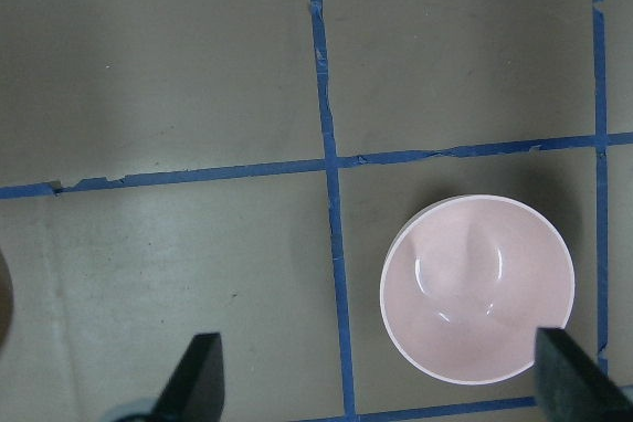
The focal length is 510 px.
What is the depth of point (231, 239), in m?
0.440
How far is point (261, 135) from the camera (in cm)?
43.0
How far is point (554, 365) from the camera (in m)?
0.132
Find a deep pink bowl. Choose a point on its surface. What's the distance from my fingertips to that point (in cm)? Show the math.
Where the fingertips would meet: pixel (375, 345), depth ≈ 16.0 cm
Deep pink bowl: pixel (478, 272), depth ≈ 45.2 cm
Ahead = object depth - fingertip depth = 45.2 - 16.0 = 29.2 cm
Right of the fingertips ≈ 11.1 cm
Down from the fingertips ≈ 4.5 cm
Straight-line distance = √(ahead² + right² + down²) = √(29.2² + 11.1² + 4.5²) = 31.6 cm
